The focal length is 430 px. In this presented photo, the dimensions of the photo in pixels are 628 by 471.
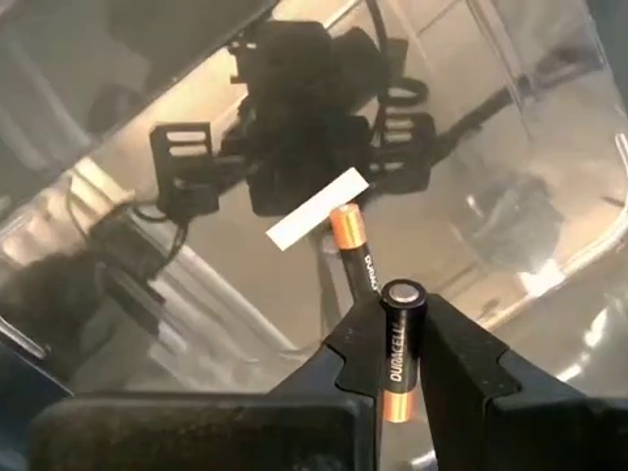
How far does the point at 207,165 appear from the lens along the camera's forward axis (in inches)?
5.64

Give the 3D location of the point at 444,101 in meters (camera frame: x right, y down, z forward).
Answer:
(0.044, -0.046, 0.141)

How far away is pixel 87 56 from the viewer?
0.425ft

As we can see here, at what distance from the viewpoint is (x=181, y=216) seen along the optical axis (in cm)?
14.9

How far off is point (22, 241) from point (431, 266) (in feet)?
0.473

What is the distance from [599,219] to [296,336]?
0.436 ft

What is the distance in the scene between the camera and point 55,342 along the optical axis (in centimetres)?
16.3

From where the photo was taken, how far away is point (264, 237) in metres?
0.154

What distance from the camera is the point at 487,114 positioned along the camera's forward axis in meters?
0.144

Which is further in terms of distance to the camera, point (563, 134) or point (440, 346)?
point (563, 134)

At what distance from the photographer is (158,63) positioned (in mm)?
131

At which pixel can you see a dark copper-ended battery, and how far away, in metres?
[399,343], 0.091 metres

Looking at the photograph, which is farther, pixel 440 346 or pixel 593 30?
pixel 593 30

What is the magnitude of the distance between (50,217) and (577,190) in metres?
0.191

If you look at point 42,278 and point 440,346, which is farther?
point 42,278

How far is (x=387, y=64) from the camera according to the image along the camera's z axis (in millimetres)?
136

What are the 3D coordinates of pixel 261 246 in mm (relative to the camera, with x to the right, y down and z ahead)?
(-19, 4, 155)

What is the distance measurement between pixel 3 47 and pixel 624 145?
20.9cm

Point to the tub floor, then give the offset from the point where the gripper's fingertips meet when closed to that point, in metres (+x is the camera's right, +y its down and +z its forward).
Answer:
[540, 224], offset (0.072, -0.025, 0.054)
